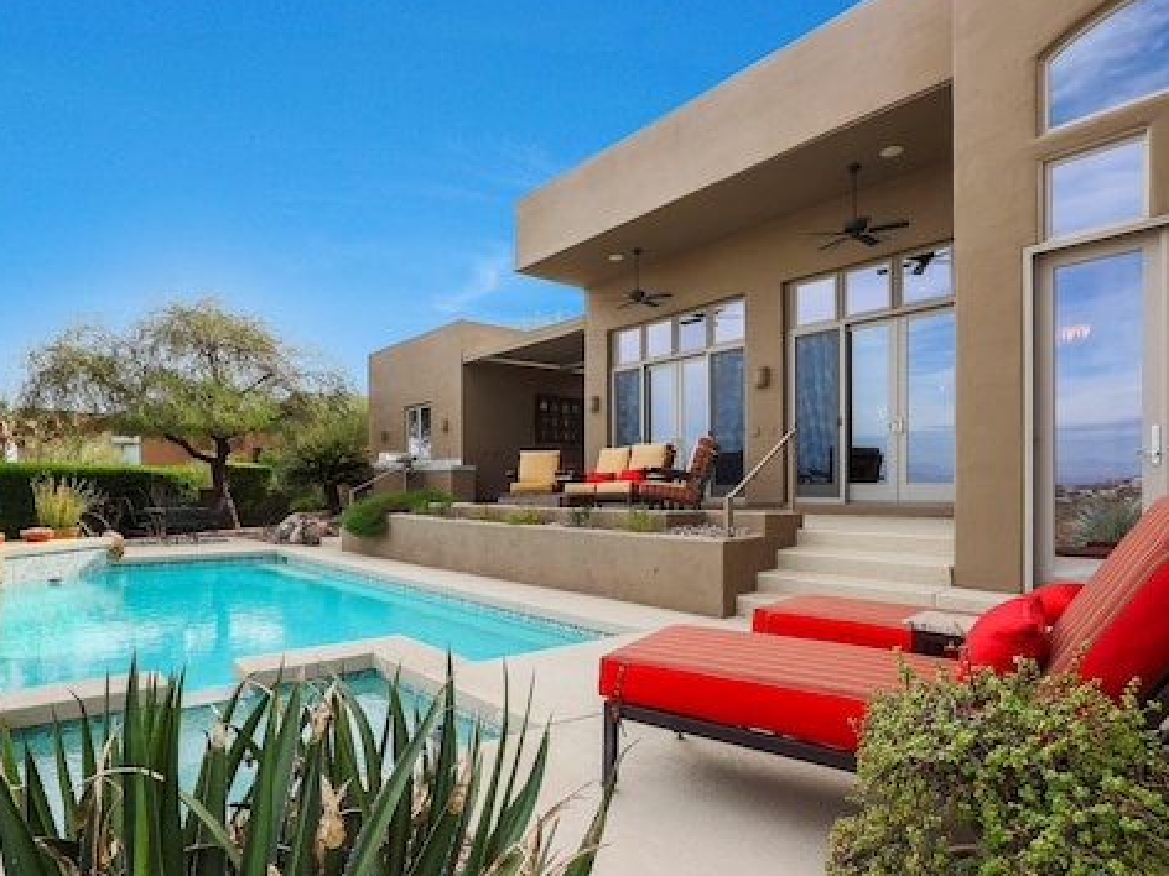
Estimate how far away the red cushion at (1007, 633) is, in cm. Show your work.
Endpoints: (964, 641), (1050, 641)
True size ~ 27.3 cm
Size in the image = 1050 - 964 = 86 px
Focal length ~ 740 px
Distance from the camera = focal length * true size / size in the image = 740 * 27.3 / 86 = 234.9 cm
